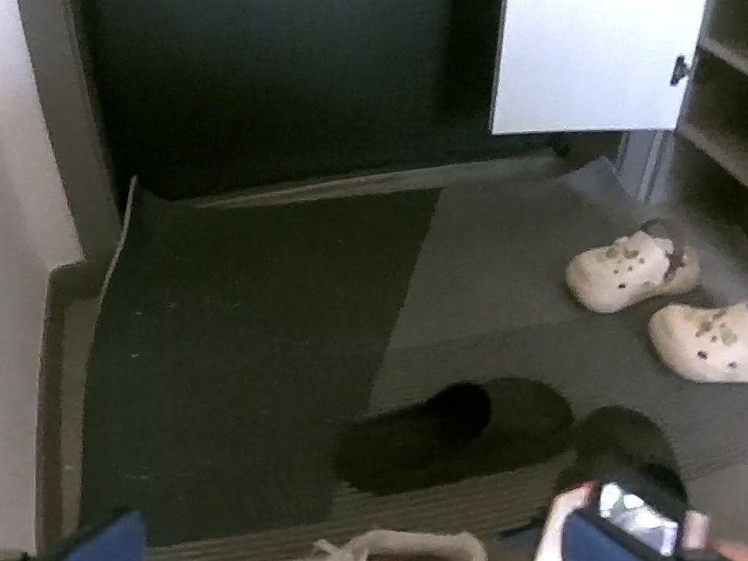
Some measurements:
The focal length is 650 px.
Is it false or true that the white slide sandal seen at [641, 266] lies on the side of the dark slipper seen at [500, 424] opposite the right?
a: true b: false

b

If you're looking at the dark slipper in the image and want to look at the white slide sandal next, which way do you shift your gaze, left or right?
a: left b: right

b

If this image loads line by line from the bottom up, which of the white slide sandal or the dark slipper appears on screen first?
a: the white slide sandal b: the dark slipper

b

